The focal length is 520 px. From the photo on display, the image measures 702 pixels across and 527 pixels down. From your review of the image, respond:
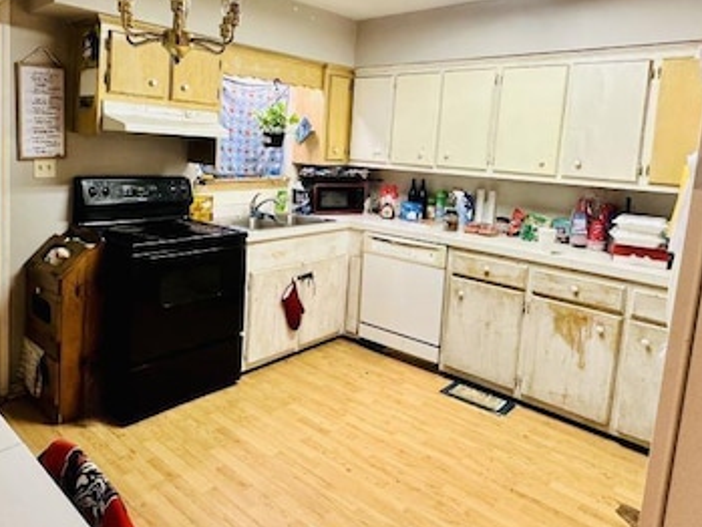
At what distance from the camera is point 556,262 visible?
304 cm

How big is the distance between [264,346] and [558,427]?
1675 mm

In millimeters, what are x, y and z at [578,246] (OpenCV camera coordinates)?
(1321, -142, 3403)

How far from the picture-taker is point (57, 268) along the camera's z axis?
2.42 m

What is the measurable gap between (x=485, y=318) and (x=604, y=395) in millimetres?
672

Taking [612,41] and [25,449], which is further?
[612,41]

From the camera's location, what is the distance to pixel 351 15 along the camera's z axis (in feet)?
12.5

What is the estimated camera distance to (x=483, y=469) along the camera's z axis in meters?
2.67

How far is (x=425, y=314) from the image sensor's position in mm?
3555

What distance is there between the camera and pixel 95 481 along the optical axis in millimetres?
1078

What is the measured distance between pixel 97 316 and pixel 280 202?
1.66m

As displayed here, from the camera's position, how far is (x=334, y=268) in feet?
12.3

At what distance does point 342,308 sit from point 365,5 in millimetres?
2187

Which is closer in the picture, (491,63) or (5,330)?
(5,330)

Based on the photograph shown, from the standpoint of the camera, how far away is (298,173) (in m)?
4.03

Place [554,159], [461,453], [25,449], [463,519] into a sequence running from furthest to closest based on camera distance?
[554,159], [461,453], [463,519], [25,449]

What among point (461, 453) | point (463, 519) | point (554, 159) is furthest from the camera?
point (554, 159)

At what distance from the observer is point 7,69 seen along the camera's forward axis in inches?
88.9

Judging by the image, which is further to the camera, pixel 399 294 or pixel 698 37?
pixel 399 294

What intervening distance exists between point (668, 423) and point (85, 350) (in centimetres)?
237

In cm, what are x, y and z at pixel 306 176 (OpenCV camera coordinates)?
(-38, -71, 405)

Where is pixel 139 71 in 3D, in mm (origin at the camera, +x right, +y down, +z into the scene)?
(-1116, -1010, 2477)

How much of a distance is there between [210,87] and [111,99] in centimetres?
65
